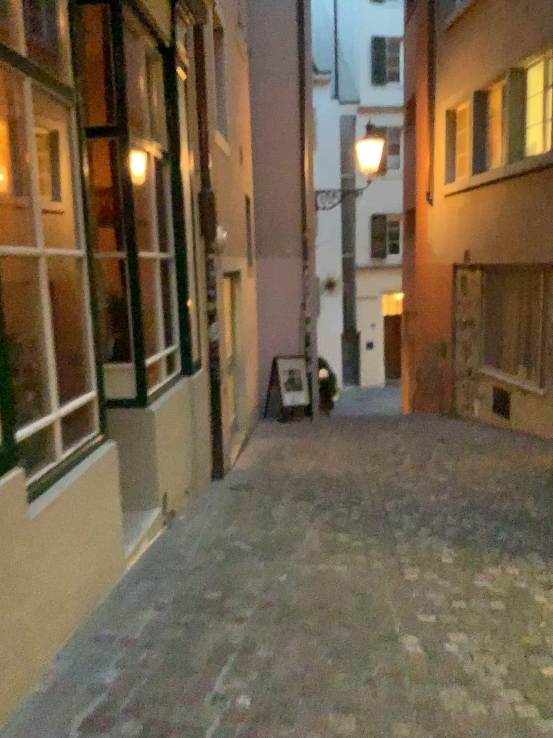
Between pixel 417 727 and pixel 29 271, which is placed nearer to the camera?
pixel 417 727

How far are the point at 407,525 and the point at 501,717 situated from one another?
241cm

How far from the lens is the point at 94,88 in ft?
13.3

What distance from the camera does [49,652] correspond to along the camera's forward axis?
2.77 m

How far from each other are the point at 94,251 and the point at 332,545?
2.36m

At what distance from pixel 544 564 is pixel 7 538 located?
10.1 ft

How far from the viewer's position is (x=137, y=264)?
4.69 meters

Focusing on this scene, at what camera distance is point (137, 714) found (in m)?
2.42

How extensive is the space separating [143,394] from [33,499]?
2.18 meters

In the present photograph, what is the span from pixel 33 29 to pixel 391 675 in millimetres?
3384

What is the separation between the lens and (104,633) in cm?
309

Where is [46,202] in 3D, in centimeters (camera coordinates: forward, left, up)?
(353, 117, 84)

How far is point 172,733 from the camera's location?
231 cm

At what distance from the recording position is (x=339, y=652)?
2945 mm

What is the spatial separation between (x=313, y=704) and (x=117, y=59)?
12.6 feet

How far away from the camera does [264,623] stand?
127 inches

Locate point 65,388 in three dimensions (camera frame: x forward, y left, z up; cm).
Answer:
(365, 111, -10)

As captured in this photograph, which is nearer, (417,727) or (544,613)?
(417,727)

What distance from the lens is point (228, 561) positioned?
162 inches

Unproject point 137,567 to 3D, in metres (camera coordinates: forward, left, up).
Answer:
(3.97, 0.80, -1.14)
